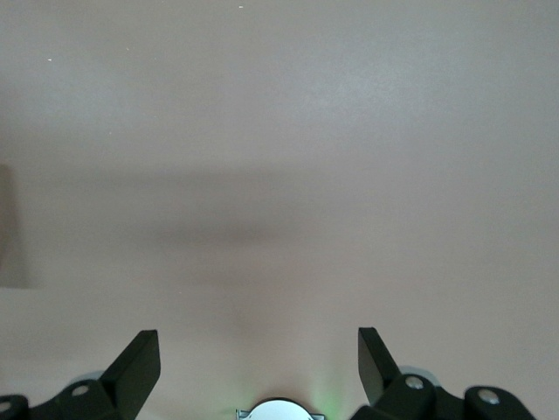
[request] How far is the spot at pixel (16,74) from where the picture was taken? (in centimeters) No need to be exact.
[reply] Maybe 58 cm.
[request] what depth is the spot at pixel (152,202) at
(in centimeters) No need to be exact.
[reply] 62 cm, roughly.
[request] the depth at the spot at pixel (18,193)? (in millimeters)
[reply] Maybe 637 mm.
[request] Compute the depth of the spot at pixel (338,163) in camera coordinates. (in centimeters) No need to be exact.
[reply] 58 cm.
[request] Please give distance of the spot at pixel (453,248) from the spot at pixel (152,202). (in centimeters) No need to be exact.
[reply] Best guess: 55 cm.
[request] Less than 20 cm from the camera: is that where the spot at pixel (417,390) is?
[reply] Yes
